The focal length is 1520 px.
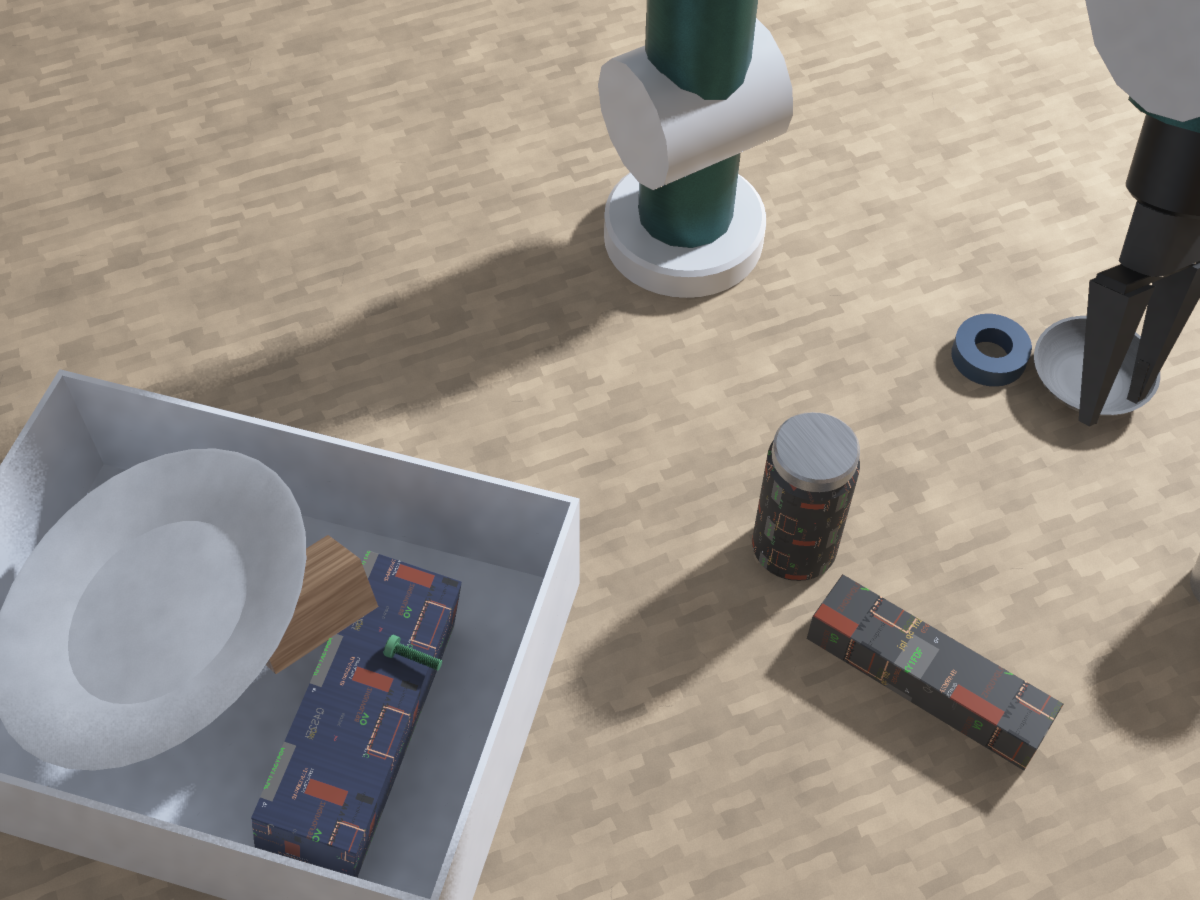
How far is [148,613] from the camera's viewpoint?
40.62 inches

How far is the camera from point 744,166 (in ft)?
4.628

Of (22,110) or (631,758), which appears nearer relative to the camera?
(631,758)

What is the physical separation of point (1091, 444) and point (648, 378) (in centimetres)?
36.6

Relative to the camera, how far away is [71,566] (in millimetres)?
1073

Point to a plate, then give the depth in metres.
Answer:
[149, 608], 1.034 metres

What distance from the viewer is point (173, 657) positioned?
1.003m

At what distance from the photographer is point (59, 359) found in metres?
1.275

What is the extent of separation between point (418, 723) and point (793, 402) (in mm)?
410

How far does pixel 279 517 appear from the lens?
40.34 inches

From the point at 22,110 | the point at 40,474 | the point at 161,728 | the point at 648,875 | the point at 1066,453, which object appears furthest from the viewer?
the point at 22,110

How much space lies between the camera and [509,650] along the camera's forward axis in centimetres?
112.3

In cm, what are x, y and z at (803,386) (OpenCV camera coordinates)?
(17.0, -5.3, 126.7)

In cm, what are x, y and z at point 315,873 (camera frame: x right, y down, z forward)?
(-17.0, 25.4, 90.8)

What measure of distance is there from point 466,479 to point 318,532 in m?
0.169

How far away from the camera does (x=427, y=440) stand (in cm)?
123.2

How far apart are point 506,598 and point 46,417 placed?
0.362 m
